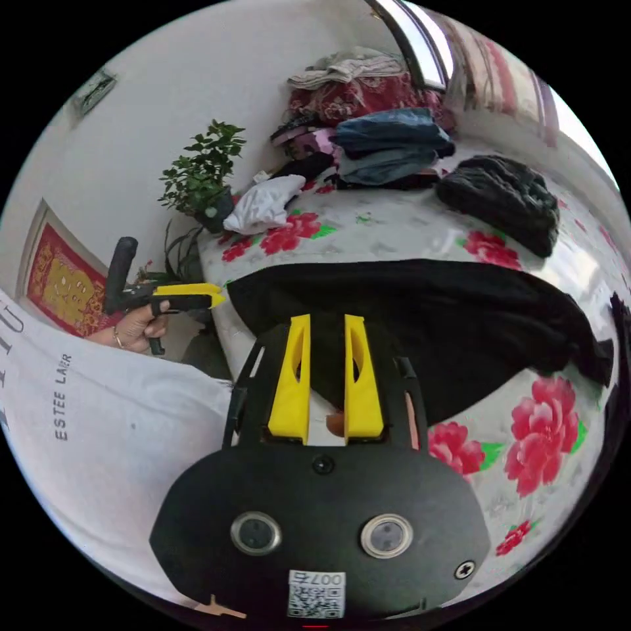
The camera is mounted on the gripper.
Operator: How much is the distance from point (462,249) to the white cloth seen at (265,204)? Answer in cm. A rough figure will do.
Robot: Just about 67 cm.
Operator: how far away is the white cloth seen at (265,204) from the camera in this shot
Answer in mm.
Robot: Around 609 mm.
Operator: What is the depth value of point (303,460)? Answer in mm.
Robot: It's roughly 46 mm from the lens.
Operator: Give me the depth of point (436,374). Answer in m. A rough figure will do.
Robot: The depth is 0.26 m.
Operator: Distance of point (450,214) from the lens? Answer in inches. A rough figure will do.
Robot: The depth is 17 in.
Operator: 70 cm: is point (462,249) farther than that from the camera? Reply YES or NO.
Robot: NO
